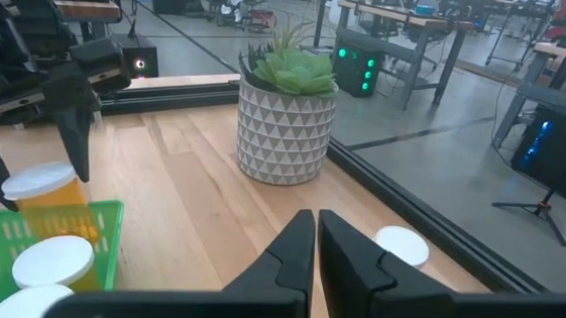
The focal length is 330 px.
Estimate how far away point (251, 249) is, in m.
0.343
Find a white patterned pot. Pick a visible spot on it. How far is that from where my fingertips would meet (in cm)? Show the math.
Where the fingertips would meet: pixel (317, 229), depth ≈ 10.9 cm
White patterned pot: pixel (283, 120), depth ≈ 39.8 cm
Ahead = object depth − fingertip depth = 39.8 − 10.9 = 28.9 cm
Right of the fingertips ≈ -1.3 cm
Down from the fingertips ≈ -8.3 cm
Total distance = √(ahead² + right² + down²) = √(28.9² + (-1.3)² + (-8.3)²) = 30.1 cm
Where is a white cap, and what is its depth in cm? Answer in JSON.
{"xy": [45, 178], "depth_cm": 23.7}
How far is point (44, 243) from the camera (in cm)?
23.4
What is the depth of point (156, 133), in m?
0.533
